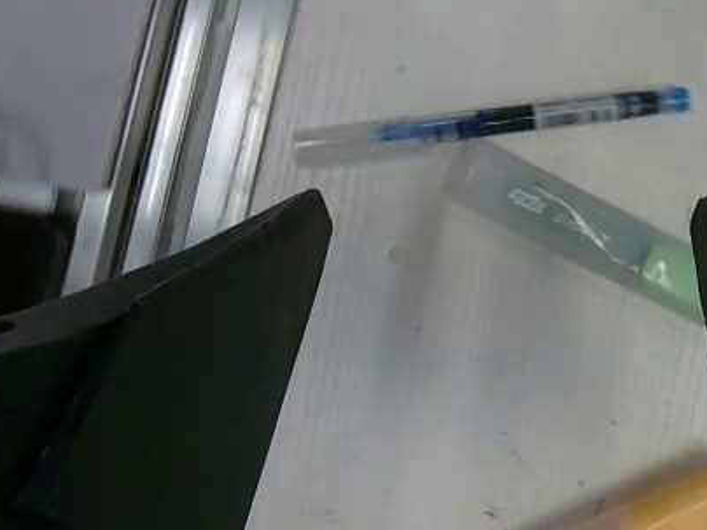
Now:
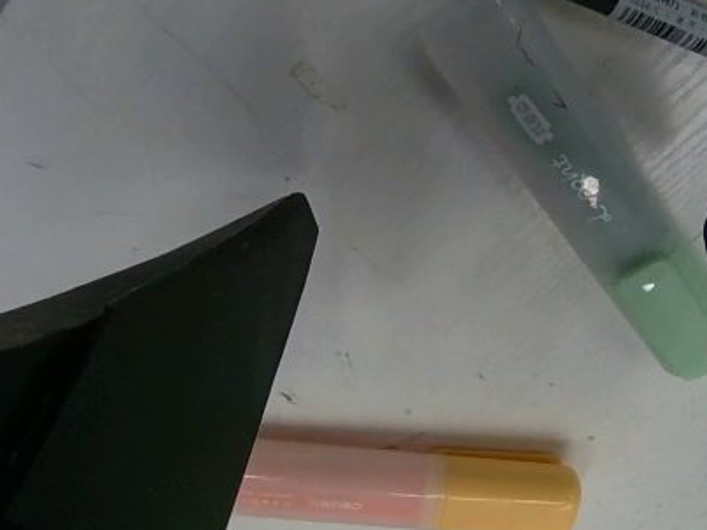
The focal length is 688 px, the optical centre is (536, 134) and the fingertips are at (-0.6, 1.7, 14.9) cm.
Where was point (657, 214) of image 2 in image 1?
[639, 224]
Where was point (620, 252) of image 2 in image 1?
[631, 258]
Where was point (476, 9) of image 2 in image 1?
[466, 160]
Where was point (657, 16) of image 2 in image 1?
[559, 112]
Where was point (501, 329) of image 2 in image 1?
[603, 373]
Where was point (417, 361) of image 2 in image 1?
[563, 432]
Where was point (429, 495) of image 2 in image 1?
out of view
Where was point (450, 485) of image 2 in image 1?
[640, 519]
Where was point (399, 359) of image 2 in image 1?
[551, 436]
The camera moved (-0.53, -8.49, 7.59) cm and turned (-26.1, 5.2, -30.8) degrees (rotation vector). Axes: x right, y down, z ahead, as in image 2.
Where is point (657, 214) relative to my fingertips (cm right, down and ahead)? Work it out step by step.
Same point in image 1: (639, 224)
Lens distortion: small
With the camera's turn undone = (639, 224) rotated by (26.1, -5.2, 30.8) degrees = (603, -57)
Disparity in y = -57 − 214 = -271 px
Pixels from centre = -57 − 134 = -191 px
Depth = (focal length × move down − pixels from centre × move ahead) / disparity = (688 × (-8.49) − (-191) × 7.59) / (-271) = (-5841.12 − (-1449.69)) / (-271) = -4391.43 / (-271) = 16.2 cm
Right of the camera = (x − centre x) × depth / focal length = (657 − 536) × 16.2 / 688 = 2.8 cm
Down from the camera = (y − centre y) × depth / focal length = (214 − 134) × 16.2 / 688 = 1.9 cm
From the fingertips = (right, down, depth) − fingertips = (2.8, 1.9, 16.2) − (-0.6, 1.7, 14.9) = (3.4, 0.2, 1.3) cm
If I closed now, would that point be between the fingertips? maybe
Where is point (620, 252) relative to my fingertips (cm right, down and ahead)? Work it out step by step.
Same point in image 1: (631, 258)
Lens distortion: small
With the camera's turn undone = (631, 258) rotated by (26.1, -5.2, 30.8) degrees = (577, -31)
Disparity in y = -31 − 252 = -283 px
Pixels from centre = -31 − 134 = -165 px
Depth = (focal length × move down − pixels from centre × move ahead) / disparity = (688 × (-8.49) − (-165) × 7.59) / (-283) = (-5841.12 − (-1252.35)) / (-283) = -4588.77 / (-283) = 16.2 cm
Right of the camera = (x − centre x) × depth / focal length = (620 − 536) × 16.2 / 688 = 2.0 cm
Down from the camera = (y − centre y) × depth / focal length = (252 − 134) × 16.2 / 688 = 2.8 cm
From the fingertips = (right, down, depth) − fingertips = (2.0, 2.8, 16.2) − (-0.6, 1.7, 14.9) = (2.6, 1.1, 1.3) cm
If I closed now, would that point be between the fingertips? maybe
